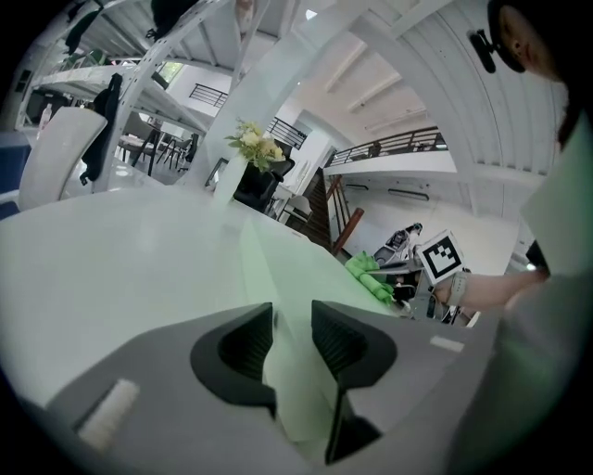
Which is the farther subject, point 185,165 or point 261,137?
point 185,165

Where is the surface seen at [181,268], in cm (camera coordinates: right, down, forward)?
(-14.1, 4.3, 14.5)

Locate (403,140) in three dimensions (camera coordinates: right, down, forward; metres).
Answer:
(2.956, -2.537, 2.773)

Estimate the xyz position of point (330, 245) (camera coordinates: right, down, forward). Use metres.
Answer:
(0.983, 0.298, 3.705)

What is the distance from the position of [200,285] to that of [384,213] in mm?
4795

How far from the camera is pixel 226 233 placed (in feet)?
0.98

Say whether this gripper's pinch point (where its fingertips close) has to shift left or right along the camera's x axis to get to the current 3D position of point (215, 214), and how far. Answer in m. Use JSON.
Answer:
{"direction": "left", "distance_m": 0.227}

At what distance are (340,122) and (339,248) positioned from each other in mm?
4991

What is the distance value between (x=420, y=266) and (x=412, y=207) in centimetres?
435.8

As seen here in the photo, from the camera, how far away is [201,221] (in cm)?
28.3

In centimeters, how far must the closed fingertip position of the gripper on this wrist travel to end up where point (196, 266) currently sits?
15.0

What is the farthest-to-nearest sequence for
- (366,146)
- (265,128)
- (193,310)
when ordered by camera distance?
1. (366,146)
2. (265,128)
3. (193,310)

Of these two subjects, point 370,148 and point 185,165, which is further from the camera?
point 370,148

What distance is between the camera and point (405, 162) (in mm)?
2435

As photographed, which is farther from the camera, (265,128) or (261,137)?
(265,128)

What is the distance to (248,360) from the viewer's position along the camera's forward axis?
0.207ft

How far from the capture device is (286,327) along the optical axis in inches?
3.88

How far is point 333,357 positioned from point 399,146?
4.68 meters

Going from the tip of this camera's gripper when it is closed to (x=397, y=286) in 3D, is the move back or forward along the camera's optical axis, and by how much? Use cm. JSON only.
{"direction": "forward", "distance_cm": 10.8}

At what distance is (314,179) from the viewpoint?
276.0cm

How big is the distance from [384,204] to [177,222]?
4951 millimetres

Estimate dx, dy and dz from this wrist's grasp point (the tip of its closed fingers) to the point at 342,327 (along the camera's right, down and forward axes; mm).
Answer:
(19, -2, -43)

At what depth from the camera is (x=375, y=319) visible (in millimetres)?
64

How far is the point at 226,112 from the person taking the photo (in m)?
0.50

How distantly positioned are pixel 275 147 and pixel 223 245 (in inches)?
15.67

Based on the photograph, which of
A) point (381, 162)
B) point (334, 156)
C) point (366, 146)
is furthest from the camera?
point (334, 156)

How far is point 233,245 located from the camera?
0.27m
